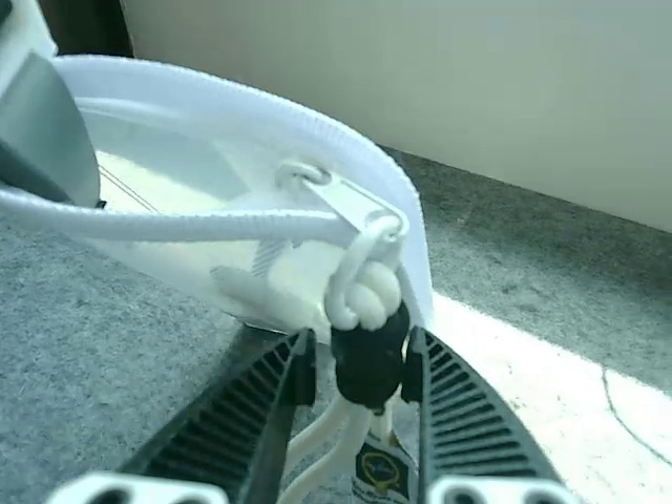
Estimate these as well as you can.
black toggle in frame: yes
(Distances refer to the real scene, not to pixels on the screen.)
point-to-point distance the point at (609, 356)–the point at (549, 330): 36 millimeters
the point at (530, 17) depth value: 355 millimeters
